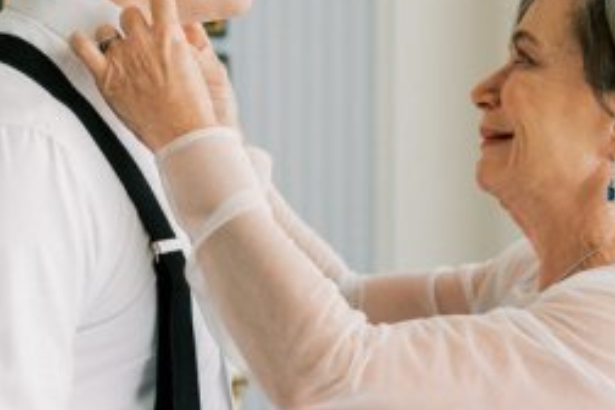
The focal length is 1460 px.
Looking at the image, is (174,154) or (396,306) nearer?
(174,154)

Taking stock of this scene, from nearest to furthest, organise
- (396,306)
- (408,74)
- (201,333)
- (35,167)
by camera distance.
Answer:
(35,167) → (201,333) → (396,306) → (408,74)

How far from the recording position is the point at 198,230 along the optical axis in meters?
1.32

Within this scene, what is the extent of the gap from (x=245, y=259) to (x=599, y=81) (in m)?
0.46

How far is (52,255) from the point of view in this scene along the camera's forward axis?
123 centimetres

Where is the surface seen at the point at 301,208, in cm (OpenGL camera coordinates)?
(-1, -1, -326)

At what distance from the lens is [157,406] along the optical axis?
137 cm

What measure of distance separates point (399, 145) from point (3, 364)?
6.80 ft

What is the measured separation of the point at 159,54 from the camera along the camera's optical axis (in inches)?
52.1

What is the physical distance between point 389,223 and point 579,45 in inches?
68.6

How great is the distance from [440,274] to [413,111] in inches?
51.3

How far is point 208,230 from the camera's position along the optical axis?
1307 mm

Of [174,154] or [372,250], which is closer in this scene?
[174,154]

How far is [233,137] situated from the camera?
4.39ft

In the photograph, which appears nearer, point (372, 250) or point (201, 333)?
point (201, 333)

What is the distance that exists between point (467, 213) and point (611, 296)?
71.2 inches

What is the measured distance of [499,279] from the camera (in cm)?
186

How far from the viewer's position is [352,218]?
3.27 m

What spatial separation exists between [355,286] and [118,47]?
70cm

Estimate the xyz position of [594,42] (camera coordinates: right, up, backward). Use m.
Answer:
(0.30, 0.17, -1.52)

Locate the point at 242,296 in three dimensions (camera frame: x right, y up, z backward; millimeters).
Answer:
(-56, -80, -1304)

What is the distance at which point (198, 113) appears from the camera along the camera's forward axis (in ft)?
4.35

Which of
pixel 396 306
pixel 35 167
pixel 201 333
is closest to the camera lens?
pixel 35 167
